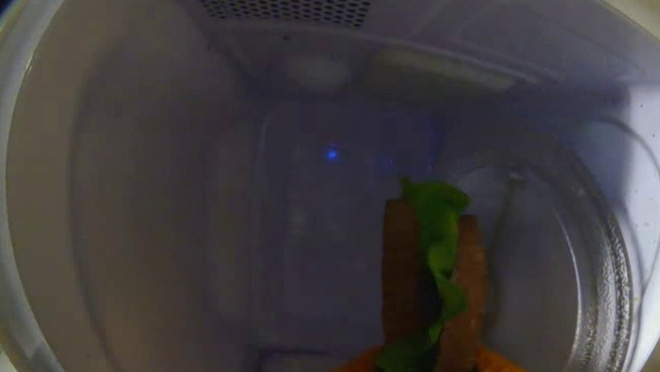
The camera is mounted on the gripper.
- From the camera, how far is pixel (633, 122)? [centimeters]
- Pixel (633, 122) sits about 7.5 centimeters away.
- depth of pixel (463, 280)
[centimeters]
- Maybe 9.7 centimeters.
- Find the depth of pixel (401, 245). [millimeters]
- The camera is 112 millimeters from pixel (401, 245).
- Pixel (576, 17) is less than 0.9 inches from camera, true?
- No.
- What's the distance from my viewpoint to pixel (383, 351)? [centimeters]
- Approximately 10.3 centimeters.
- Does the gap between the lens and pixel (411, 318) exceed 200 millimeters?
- No.
